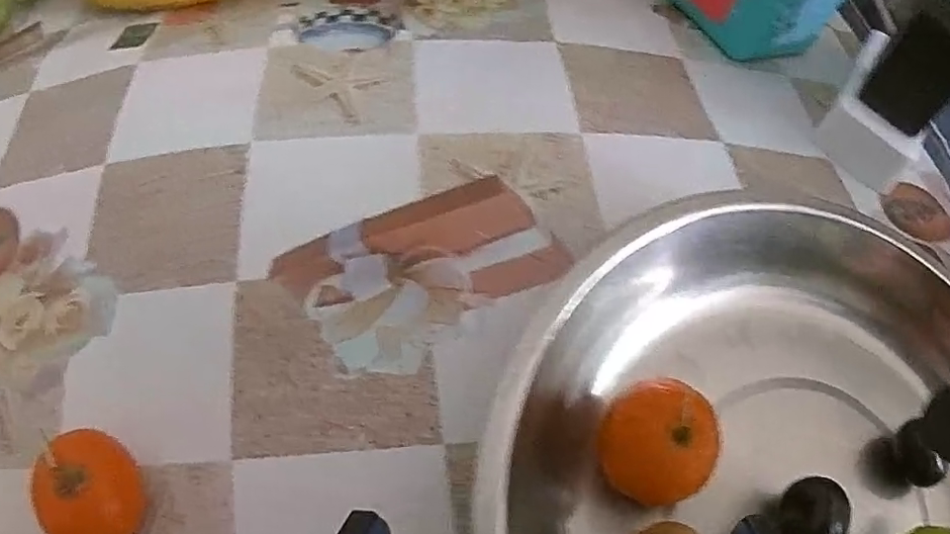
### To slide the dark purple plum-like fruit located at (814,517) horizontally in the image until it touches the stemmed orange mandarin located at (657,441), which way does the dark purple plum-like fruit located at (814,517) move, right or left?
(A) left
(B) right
(A) left

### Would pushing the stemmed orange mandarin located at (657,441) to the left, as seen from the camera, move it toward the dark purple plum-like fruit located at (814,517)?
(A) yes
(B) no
(B) no

